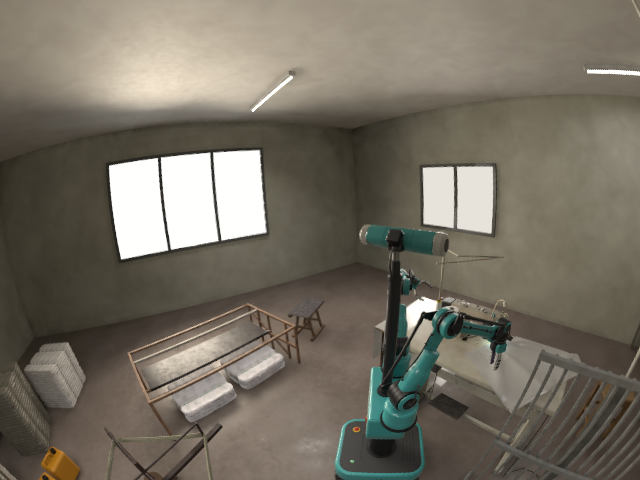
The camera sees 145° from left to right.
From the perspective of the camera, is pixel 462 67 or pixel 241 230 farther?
pixel 241 230

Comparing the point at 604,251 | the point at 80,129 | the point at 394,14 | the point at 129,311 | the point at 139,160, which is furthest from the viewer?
the point at 129,311

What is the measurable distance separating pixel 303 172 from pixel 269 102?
175.0 centimetres

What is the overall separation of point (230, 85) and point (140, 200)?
222.4cm

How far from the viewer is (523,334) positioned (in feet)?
7.437

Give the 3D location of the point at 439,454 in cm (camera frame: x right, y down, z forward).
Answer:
(85.0, 152.5, 118.6)

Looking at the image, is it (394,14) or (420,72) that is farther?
(420,72)

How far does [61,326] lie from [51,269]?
994 millimetres

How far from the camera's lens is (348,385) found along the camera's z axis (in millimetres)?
2080

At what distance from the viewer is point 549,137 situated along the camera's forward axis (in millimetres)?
2034

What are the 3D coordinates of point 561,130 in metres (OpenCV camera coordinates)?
(2.969, -1.346, 1.863)

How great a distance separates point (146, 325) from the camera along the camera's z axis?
309.1 cm

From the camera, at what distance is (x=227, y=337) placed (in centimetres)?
244.2

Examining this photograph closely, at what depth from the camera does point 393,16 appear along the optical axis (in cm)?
119.8

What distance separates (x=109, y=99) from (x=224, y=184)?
91.43 inches

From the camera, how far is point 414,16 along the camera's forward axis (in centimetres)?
116.2

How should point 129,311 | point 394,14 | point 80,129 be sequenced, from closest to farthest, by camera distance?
point 394,14 → point 80,129 → point 129,311

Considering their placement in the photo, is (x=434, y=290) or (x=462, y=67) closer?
(x=462, y=67)

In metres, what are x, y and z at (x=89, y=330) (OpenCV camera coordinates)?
(-3.754, 1.474, 2.692)

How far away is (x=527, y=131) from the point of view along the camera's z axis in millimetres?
2274

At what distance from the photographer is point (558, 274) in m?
2.219

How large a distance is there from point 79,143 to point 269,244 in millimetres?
3781

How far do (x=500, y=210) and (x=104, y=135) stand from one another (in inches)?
232.43
